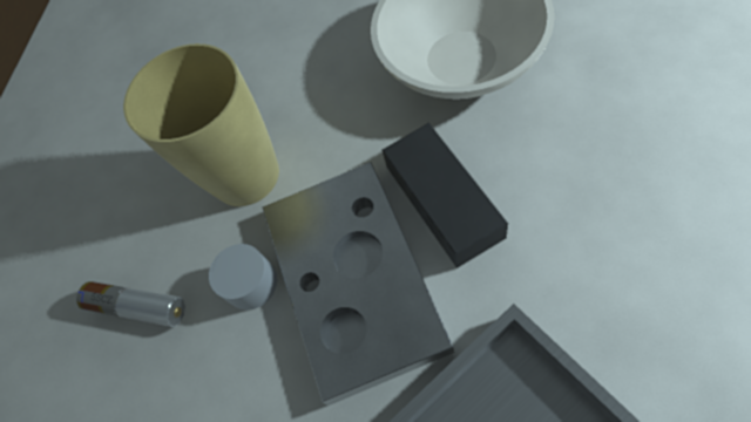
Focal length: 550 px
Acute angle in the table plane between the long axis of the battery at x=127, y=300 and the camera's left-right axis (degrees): 12 deg
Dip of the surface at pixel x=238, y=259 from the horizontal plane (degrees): 0 deg
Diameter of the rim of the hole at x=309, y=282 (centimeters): 1.2 centimeters
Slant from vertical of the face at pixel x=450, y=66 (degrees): 90 deg
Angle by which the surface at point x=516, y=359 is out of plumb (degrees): 90 deg
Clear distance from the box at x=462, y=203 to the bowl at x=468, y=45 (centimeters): 1.6 centimeters
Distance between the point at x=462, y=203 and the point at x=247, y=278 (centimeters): 13.2 centimeters
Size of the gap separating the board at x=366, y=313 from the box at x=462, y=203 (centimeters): 0.8 centimeters
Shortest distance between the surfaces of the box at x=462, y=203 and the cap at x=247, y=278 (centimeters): 9.5 centimeters
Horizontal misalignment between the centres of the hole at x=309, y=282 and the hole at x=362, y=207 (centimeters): 5.6 centimeters
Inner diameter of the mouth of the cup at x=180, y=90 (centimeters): 6.3 centimeters
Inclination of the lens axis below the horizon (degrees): 62 deg
